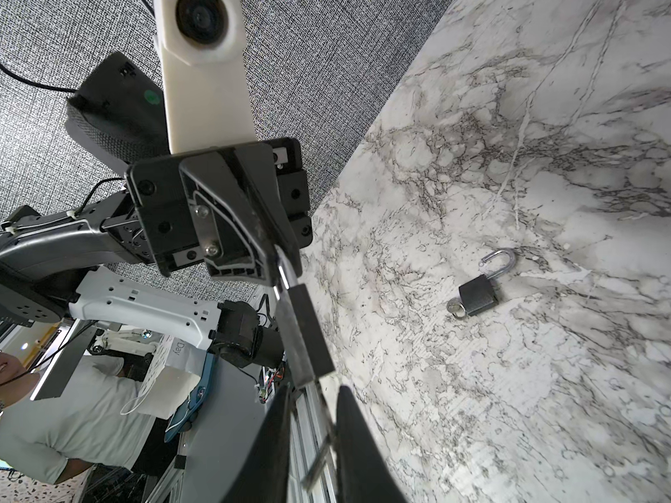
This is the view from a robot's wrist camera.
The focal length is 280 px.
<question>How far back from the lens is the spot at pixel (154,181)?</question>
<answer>13.4 cm or so.</answer>
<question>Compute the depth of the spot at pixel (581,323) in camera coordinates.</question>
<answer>22.8 cm, roughly.</answer>
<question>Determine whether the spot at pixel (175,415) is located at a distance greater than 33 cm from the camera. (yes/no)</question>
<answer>Yes</answer>
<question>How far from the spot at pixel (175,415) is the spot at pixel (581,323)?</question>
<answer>97.8 cm</answer>
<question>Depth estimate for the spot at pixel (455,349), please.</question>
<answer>It's about 29.4 cm away.</answer>
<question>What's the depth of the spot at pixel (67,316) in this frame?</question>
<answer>I'd say 36.8 cm.</answer>
